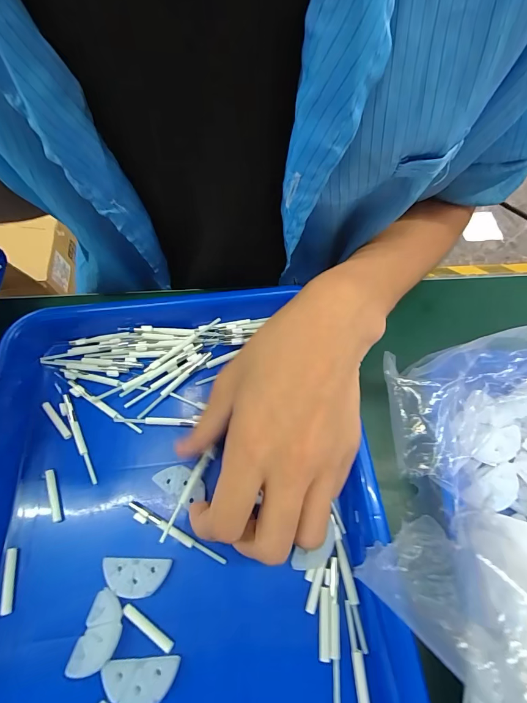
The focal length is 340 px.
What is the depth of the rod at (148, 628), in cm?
19.2
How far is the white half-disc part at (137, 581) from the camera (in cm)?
20.1
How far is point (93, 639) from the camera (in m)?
0.185
